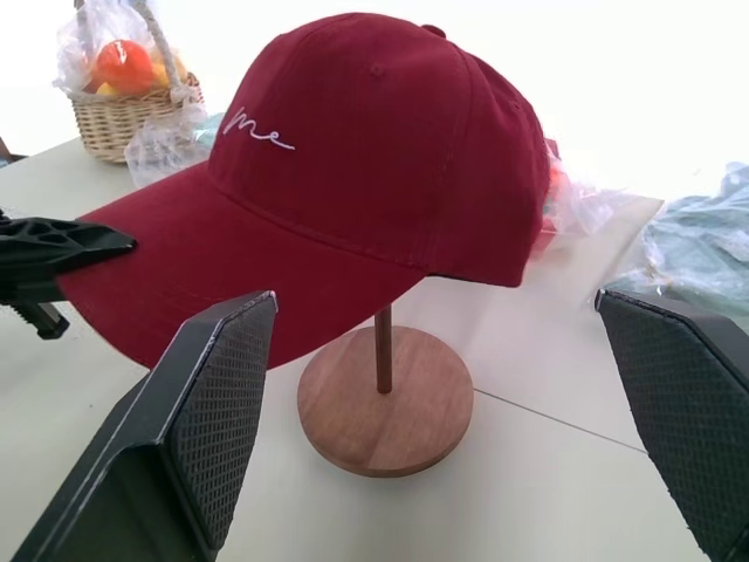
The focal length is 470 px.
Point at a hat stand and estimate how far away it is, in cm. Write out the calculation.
Location: (385, 397)
Edge pixels: (297, 401), (473, 401)
Span in pixels = 473 - 297 = 176 px
True span ≈ 13.3 cm
Distance from the camera = focal length * true span / span in pixels = 470 * 13.3 / 176 = 35.5 cm
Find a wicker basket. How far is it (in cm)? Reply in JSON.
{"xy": [123, 111], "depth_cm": 67.2}
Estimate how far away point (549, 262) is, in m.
0.502
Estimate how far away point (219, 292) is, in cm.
18.3
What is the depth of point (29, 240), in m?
0.178
